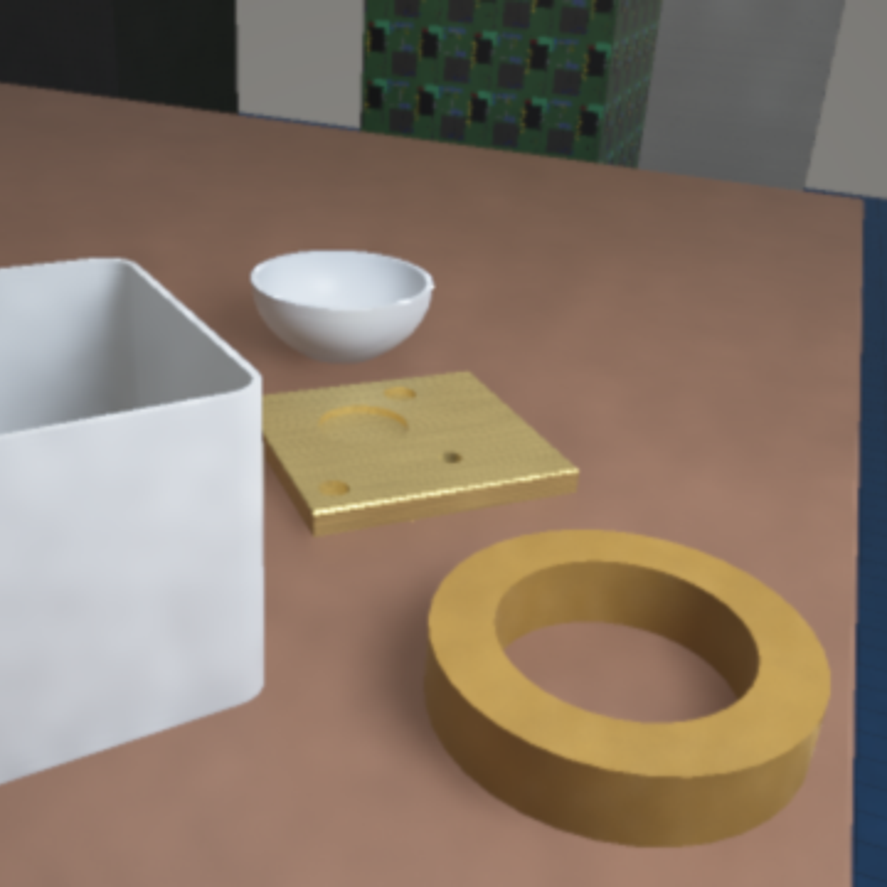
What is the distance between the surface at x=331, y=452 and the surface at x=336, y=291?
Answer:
~0.173 meters.
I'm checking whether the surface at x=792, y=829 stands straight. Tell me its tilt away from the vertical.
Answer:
~90 deg.
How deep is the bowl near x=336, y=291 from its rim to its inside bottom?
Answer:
~0.029 meters.
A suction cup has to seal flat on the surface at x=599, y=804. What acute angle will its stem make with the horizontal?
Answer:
~0 deg.
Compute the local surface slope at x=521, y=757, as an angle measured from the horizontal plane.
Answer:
~90 deg.
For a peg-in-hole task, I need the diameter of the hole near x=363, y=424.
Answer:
~0.038 meters.
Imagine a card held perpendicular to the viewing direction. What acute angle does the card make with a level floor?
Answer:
~63 deg.
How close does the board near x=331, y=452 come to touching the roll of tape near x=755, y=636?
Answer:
~0.056 meters.
